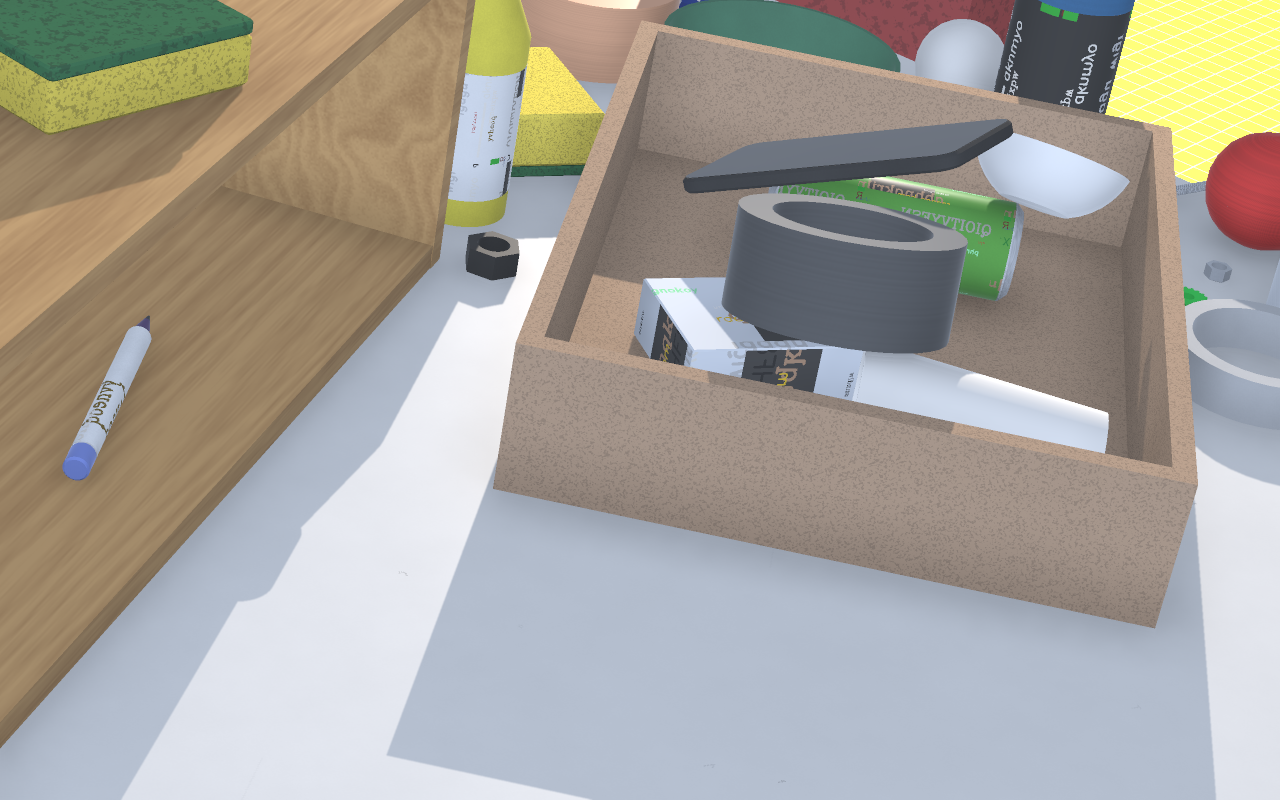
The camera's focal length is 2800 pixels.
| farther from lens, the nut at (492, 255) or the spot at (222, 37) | the nut at (492, 255) |
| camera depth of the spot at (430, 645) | 1.14 m |
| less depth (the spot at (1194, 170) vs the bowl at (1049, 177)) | the bowl at (1049, 177) |
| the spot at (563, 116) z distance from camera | 1.53 m |
